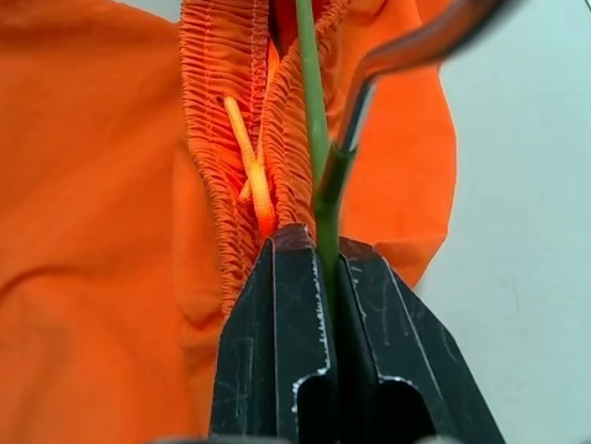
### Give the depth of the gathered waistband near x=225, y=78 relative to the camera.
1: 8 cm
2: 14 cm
2: 14 cm

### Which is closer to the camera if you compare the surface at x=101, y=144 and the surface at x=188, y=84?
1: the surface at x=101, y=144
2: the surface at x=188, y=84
2: the surface at x=188, y=84

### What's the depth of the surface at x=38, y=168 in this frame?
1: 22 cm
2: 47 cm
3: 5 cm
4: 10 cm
1: 22 cm

